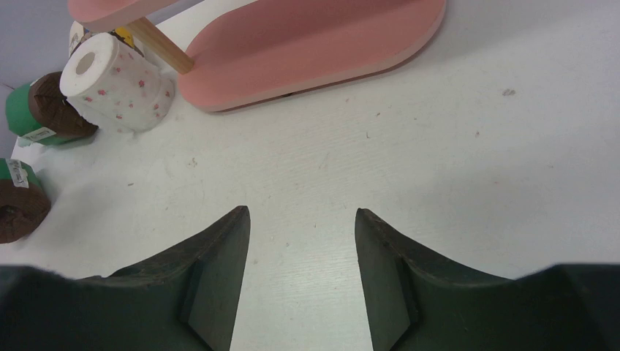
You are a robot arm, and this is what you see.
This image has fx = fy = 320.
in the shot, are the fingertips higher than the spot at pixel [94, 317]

Yes.

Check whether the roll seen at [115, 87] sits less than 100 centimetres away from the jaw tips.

yes

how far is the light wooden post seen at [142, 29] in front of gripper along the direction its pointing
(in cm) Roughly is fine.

The light wooden post seen at [142, 29] is 33 centimetres ahead.

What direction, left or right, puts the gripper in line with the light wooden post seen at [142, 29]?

Left for the light wooden post seen at [142, 29].

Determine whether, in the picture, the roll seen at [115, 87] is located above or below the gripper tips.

In the picture, the roll seen at [115, 87] is above the gripper tips.

